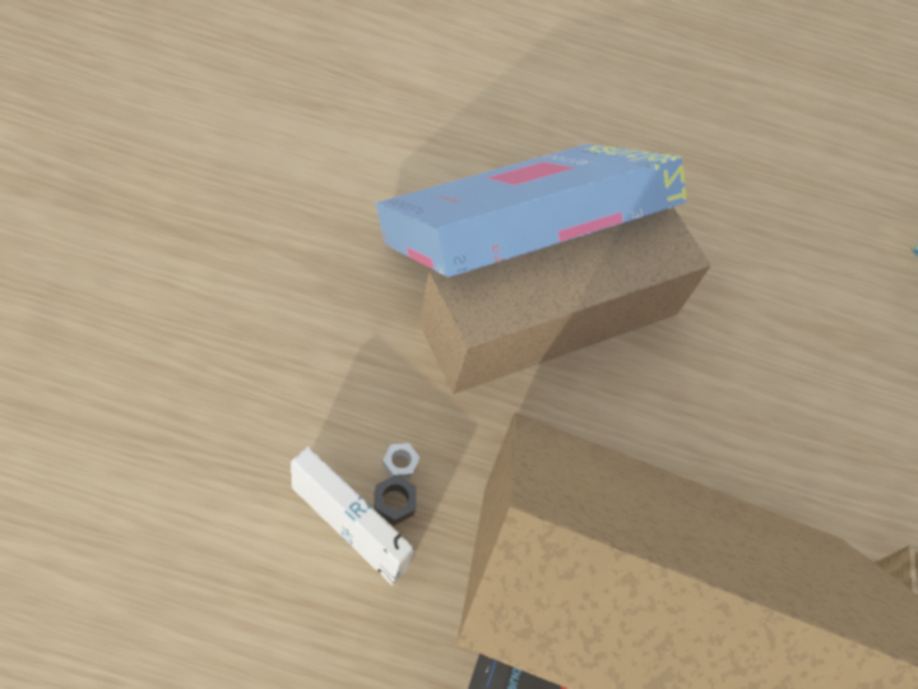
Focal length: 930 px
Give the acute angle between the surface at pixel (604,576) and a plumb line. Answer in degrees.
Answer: Approx. 57°
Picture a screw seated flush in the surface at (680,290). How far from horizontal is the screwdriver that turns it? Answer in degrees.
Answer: Approx. 0°
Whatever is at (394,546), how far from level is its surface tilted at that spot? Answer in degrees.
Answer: Approx. 1°
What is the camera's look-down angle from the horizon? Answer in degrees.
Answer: Approx. 61°
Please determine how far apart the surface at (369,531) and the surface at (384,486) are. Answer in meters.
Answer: Approx. 0.034 m
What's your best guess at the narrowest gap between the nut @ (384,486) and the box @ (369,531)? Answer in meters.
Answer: Approx. 0.007 m
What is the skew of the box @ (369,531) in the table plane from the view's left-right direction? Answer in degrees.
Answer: Approx. 42°
